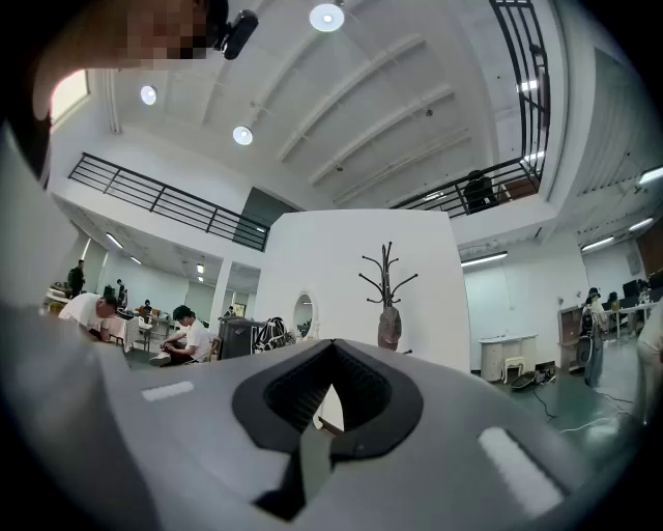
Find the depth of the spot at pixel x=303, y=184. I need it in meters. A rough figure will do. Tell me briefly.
Roughly 5.8 m from the viewpoint.

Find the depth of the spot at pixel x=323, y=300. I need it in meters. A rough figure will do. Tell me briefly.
Roughly 1.8 m from the viewpoint.

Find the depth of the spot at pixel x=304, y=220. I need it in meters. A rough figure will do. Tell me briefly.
Roughly 2.9 m from the viewpoint.

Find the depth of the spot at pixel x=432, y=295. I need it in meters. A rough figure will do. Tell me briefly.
Roughly 1.0 m from the viewpoint.

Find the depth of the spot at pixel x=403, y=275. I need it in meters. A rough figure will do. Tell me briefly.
Roughly 1.2 m from the viewpoint.

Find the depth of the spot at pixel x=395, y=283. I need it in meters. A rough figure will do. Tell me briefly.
Roughly 1.2 m from the viewpoint.

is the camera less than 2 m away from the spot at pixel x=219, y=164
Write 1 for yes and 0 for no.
0

